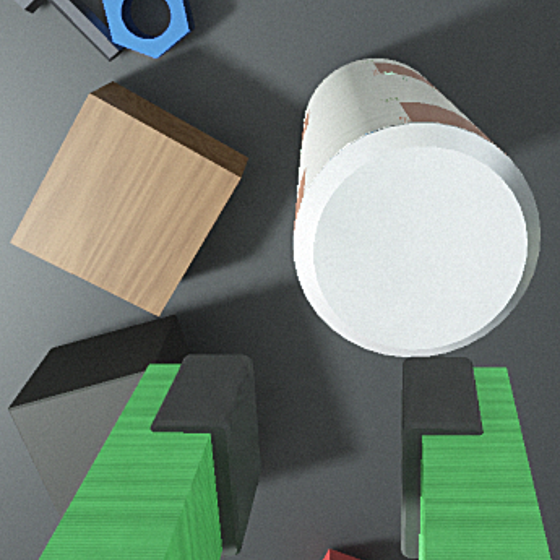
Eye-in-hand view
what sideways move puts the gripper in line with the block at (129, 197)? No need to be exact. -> Left: 82 millimeters
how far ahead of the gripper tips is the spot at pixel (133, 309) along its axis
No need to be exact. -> 169 millimeters
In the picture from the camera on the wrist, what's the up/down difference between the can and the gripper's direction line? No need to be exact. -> Up: 11 millimeters
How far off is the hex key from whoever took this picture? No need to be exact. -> 253 millimeters
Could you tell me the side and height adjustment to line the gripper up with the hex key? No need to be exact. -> Left: 103 millimeters, up: 40 millimeters
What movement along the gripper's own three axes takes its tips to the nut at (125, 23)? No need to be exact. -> Left: 83 millimeters, up: 35 millimeters, forward: 167 millimeters
